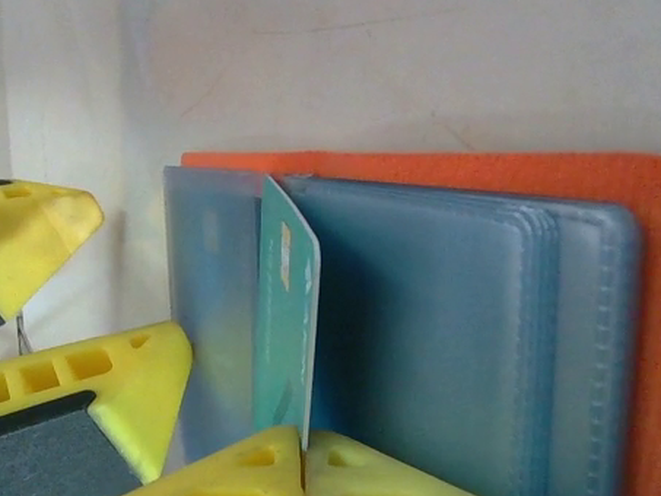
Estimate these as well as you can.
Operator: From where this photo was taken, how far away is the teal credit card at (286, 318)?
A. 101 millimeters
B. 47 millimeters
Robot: A
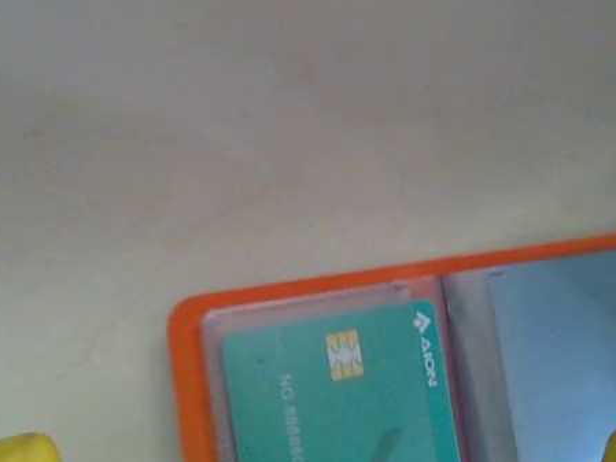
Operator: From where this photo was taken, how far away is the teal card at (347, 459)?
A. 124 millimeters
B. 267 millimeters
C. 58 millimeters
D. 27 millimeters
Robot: A
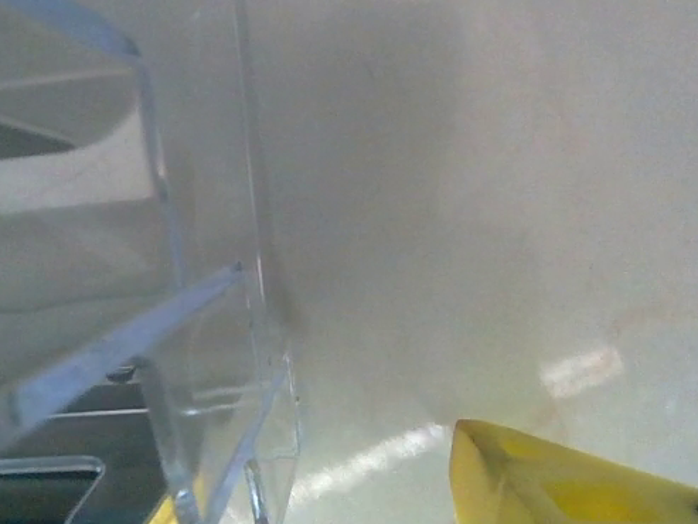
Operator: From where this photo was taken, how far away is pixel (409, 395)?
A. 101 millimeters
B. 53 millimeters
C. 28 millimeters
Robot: A
